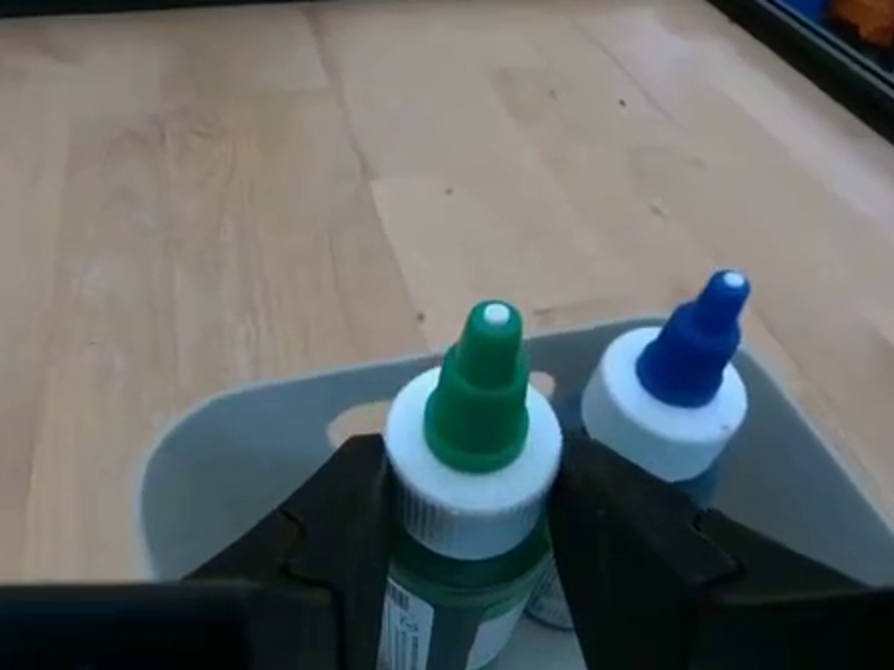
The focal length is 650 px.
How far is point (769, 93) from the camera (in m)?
0.399
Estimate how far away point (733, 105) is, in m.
0.386
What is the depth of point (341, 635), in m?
0.061
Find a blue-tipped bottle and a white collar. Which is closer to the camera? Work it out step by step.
Blue-tipped bottle: at (687, 369), depth ≈ 11.2 cm
White collar: at (467, 513), depth ≈ 8.9 cm
Comparison: 8.9 < 11.2
Closer to the camera: white collar
